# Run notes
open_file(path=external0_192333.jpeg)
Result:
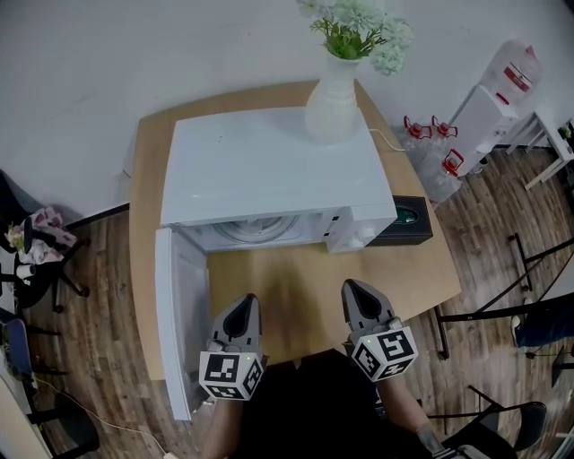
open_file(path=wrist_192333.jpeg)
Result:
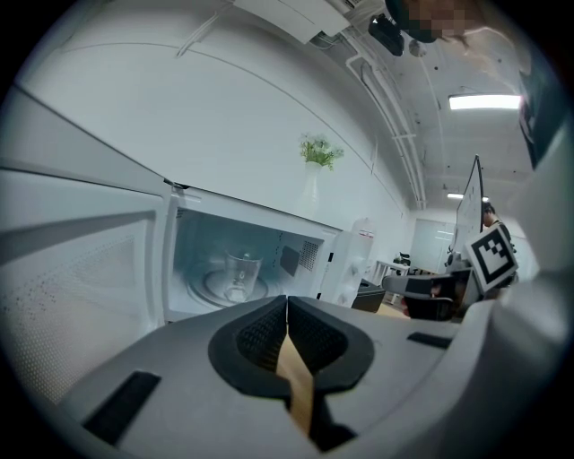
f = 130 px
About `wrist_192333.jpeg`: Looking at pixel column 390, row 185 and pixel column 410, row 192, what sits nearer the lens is pixel column 390, row 185.
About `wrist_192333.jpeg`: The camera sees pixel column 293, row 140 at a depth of 41.0 in.
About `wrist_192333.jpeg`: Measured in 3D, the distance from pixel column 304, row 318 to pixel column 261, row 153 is 41.7 in.
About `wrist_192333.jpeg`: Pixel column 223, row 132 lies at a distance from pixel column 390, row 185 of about 124.7 in.
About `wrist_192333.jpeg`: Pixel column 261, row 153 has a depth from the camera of 36.1 in.
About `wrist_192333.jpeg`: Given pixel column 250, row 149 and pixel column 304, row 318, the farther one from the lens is pixel column 250, row 149.
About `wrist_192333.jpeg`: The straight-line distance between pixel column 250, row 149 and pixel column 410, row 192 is 185.3 in.
